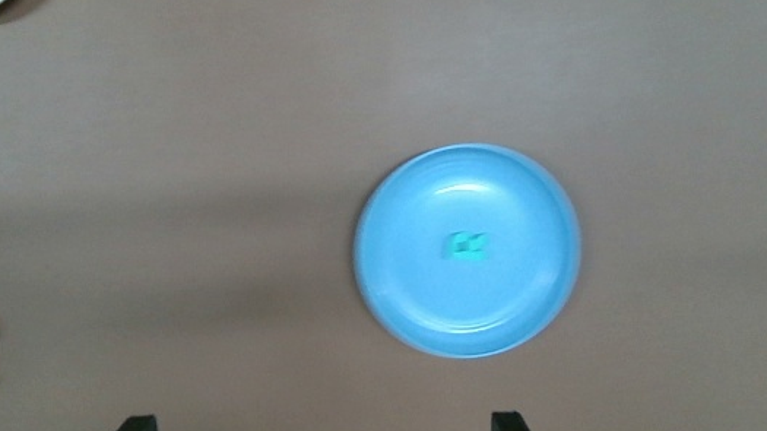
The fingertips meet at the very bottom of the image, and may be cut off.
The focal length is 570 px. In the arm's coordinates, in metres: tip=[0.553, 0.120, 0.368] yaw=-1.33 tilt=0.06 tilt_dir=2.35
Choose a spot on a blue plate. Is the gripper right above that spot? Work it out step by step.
Blue plate: at (469, 238)
Going straight down, the gripper lands at: (369, 224)
Gap right in the image ~ 0.092 m
Gap up in the image ~ -0.017 m
Image right, in the arm's axes = (cos(yaw), sin(yaw)) = (cos(-1.33), sin(-1.33)) = (0.238, -0.971)
Image up, in the arm's axes = (-sin(yaw), cos(yaw)) = (0.971, 0.238)
Move = gap right * image right + gap up * image up = 0.092 * (0.238, -0.971) + (-0.017) * (0.971, 0.238) = (0.005, -0.093) m
Target = tip + move = (0.553, 0.120) + (0.005, -0.093) = (0.558, 0.027) m
Distance to move = sqrt(0.005**2 + (-0.093)**2) = 0.093 m
Lined up (within 0.02 m)? 0.093 >= 0.02, so no
